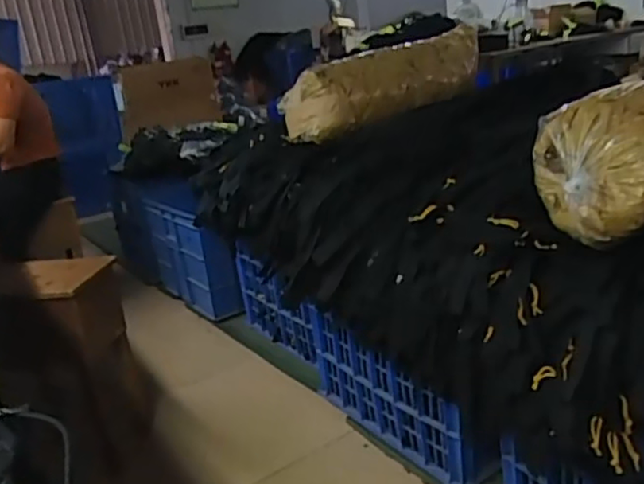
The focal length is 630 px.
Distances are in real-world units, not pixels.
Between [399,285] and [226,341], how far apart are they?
1261 millimetres

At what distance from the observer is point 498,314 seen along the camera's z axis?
108.2 cm

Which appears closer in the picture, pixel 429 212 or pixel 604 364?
pixel 604 364

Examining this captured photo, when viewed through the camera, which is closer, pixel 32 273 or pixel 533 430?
pixel 533 430

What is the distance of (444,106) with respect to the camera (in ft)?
5.158

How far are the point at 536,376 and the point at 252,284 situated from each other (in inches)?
55.05

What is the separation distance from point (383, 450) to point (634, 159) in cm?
102.9

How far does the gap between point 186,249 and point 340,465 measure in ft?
3.947

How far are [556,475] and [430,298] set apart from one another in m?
0.416

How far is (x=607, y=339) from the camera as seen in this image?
2.915 ft

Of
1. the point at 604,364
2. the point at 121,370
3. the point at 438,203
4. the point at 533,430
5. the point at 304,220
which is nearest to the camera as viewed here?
the point at 604,364

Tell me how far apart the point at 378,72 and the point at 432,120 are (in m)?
0.274

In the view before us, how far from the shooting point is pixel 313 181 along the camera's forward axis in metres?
1.439

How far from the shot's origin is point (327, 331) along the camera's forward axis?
70.31 inches

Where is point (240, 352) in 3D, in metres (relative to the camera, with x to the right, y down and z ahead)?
(-0.300, 0.405, 2.302)

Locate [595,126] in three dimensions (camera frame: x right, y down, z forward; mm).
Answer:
(426, -180, 974)

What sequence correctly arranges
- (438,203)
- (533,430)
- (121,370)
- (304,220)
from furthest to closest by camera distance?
(121,370) > (304,220) > (438,203) > (533,430)

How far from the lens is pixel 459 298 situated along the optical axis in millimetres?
1144

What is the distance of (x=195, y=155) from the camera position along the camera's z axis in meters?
2.874

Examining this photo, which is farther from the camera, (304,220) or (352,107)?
(352,107)

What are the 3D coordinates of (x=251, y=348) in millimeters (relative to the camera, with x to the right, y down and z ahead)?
(-271, 409, 2413)

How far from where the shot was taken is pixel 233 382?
6.752 ft

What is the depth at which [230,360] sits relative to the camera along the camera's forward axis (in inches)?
86.84
